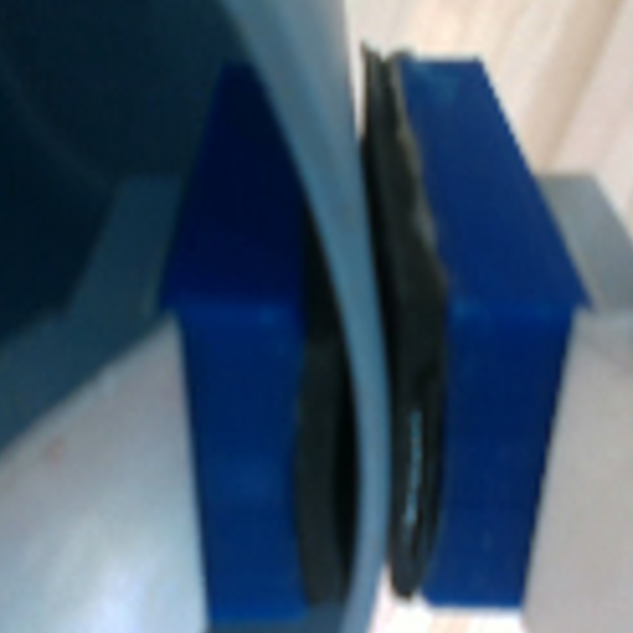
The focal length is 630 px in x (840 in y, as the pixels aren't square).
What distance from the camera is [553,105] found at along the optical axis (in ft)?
1.46

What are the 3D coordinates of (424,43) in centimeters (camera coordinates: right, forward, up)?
(7.0, 41.4, 13.2)

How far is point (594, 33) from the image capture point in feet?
1.43

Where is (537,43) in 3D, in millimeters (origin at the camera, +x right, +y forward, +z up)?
(148, 430, 137)

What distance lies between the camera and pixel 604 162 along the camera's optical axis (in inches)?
18.31

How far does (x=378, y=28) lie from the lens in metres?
0.41

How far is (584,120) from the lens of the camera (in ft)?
1.49

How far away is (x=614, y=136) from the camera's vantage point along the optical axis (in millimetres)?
461

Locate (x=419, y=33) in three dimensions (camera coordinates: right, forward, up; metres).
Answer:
(0.066, 0.412, 0.136)

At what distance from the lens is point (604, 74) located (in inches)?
17.56

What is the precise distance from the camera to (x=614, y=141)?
0.46m

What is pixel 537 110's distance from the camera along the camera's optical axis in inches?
17.46
